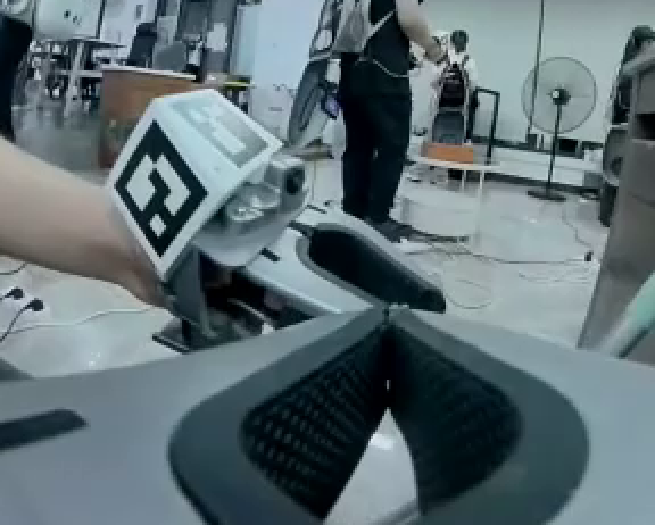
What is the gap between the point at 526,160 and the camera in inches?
140.69

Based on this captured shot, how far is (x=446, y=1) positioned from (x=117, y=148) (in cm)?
421.9

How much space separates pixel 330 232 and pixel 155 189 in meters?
0.108

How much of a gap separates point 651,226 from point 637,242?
0.033 meters

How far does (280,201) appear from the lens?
0.211 metres

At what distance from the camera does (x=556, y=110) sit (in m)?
2.797

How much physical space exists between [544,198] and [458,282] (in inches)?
93.67

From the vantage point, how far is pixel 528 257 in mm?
1714

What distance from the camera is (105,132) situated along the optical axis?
2449 mm

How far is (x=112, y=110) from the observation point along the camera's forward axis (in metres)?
2.300

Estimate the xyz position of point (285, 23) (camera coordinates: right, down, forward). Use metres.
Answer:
(-0.789, -3.600, 4.465)

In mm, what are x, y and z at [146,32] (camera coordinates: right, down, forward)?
(-2410, -2638, 3473)

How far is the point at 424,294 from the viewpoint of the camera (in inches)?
8.48

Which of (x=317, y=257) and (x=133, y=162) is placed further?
(x=317, y=257)

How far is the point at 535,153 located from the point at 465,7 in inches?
84.83

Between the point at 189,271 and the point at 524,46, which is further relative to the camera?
the point at 524,46

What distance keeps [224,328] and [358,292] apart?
8.8 cm

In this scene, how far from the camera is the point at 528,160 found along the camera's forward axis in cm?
355.8

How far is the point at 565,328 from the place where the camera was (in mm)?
1128

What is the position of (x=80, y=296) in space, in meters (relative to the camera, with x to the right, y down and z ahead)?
(-0.815, 0.160, 1.100)

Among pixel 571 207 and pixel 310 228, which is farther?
pixel 571 207

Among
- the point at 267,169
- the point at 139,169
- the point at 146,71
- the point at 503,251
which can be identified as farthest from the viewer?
the point at 146,71

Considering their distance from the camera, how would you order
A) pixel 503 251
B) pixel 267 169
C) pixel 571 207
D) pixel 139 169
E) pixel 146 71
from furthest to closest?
1. pixel 571 207
2. pixel 146 71
3. pixel 503 251
4. pixel 267 169
5. pixel 139 169
